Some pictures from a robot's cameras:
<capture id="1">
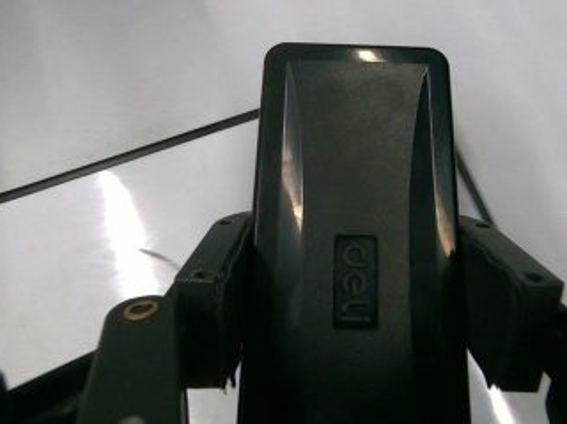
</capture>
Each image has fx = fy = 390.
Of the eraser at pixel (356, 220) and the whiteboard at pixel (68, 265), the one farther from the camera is the whiteboard.
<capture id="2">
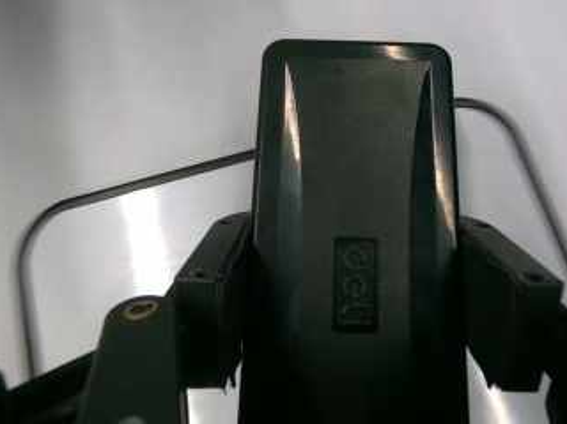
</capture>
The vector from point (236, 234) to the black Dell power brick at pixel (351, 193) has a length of one inch.
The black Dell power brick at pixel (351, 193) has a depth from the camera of three inches.
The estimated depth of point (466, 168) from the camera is five inches.
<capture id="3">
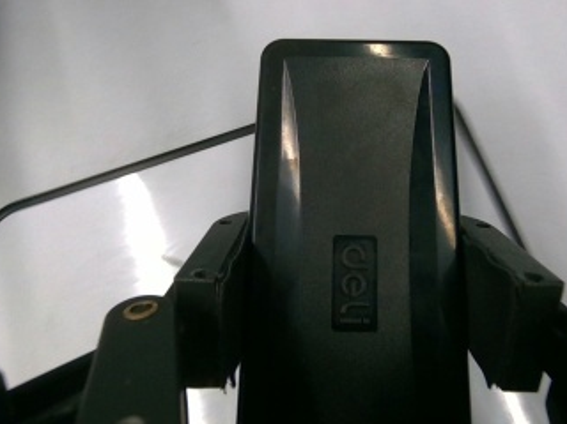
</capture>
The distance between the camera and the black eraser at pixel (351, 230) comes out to three inches.
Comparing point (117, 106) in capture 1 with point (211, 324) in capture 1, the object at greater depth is point (117, 106) in capture 1.
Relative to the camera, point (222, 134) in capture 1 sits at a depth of five inches.
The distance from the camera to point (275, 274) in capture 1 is three inches.
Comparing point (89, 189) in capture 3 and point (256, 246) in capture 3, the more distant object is point (89, 189) in capture 3.
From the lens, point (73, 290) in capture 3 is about five inches away.
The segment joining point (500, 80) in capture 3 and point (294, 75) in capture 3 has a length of three inches.
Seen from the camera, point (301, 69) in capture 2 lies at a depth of three inches.
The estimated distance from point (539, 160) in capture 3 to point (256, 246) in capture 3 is four inches.
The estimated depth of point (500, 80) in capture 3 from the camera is five inches.
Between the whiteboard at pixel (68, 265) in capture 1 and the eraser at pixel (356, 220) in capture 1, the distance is four inches.
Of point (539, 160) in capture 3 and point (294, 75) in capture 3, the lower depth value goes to point (294, 75) in capture 3.
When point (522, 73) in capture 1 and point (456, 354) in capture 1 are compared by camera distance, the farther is point (522, 73) in capture 1.
